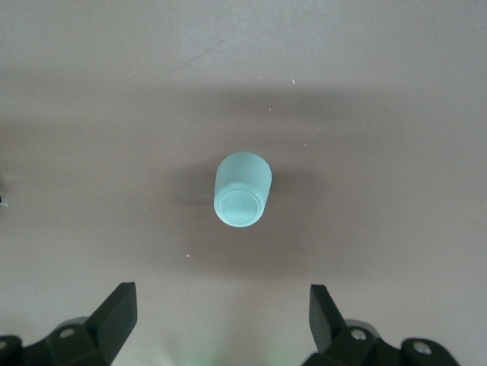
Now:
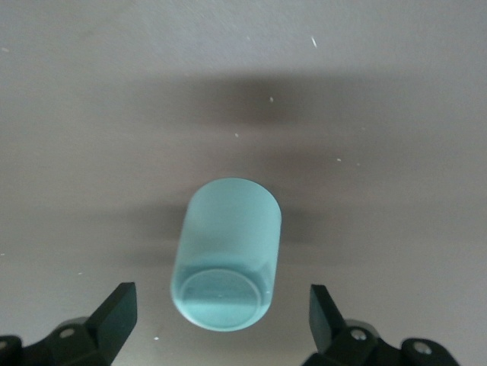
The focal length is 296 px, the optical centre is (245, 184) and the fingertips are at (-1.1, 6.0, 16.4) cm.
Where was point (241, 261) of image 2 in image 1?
[250, 188]
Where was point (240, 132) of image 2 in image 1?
[251, 125]
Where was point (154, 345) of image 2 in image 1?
[186, 260]
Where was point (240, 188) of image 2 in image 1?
[249, 157]
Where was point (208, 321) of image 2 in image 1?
[231, 219]
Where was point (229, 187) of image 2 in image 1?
[244, 156]
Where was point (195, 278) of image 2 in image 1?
[227, 195]
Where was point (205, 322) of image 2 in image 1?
[229, 221]
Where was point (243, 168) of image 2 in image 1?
[252, 147]
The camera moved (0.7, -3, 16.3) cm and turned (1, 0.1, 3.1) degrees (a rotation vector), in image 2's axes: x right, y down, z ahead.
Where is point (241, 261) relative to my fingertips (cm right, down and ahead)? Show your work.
Same point in image 1: (250, 188)
Lens distortion: small
With the camera's turn undone = (250, 188) rotated by (-1, -0.1, -3.1) degrees = (250, 193)
Shift in y = 193 - 261 = -68 px
Pixels from centre = 193 - 184 = 9 px
Depth = (focal length · move down - pixels from centre · move ahead) / shift = (296 · (-3) - 9 · 16.3) / (-68) = (-888 - 146.7) / (-68) = -1034.7 / (-68) = 15.2 cm
Right of the camera = (x - centre x) · depth / focal length = (241 - 245) · 15.2 / 296 = -0.2 cm
Down from the camera = (y - centre y) · depth / focal length = (261 - 184) · 15.2 / 296 = 4.0 cm
Offset = (right, down, depth) - fingertips = (-0.2, 4.0, 15.2) - (-1.1, 6.0, 16.4) = (0.9, -2.0, -1.2) cm
If I closed now, would that point be between the fingertips? no
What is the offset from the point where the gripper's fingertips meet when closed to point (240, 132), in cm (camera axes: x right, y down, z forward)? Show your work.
Same point in image 1: (251, 125)
Lens distortion: small
With the camera's turn undone = (251, 125) rotated by (-1, -0.1, -3.1) degrees = (247, 130)
Shift in x = 247 - 240 = 7 px, too small to triangulate
Depth ≈ 20.4 cm
Right of the camera = (x - centre x) · depth / focal length = (240 - 245) · 20.4 / 296 = -0.3 cm
Down from the camera = (y - centre y) · depth / focal length = (132 - 184) · 20.4 / 296 = -3.6 cm
Offset = (right, down, depth) - fingertips = (-0.3, -3.6, 20.4) - (-1.1, 6.0, 16.4) = (0.8, -9.6, 4.0) cm
If I closed now, would that point be between the fingertips? no
